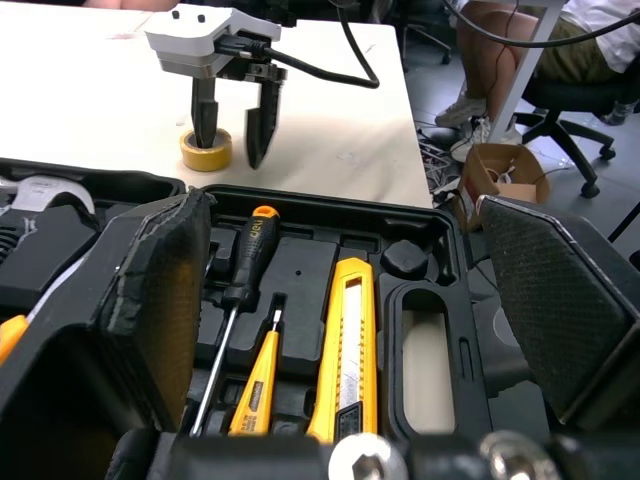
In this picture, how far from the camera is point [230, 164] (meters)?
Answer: about 0.364 m
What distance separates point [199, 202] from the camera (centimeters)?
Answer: about 8.6 cm
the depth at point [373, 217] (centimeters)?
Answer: about 28.2 cm
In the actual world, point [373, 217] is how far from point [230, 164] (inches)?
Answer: about 6.1 in
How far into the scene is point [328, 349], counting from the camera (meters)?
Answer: about 0.210 m
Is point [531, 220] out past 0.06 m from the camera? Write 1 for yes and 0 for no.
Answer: 1
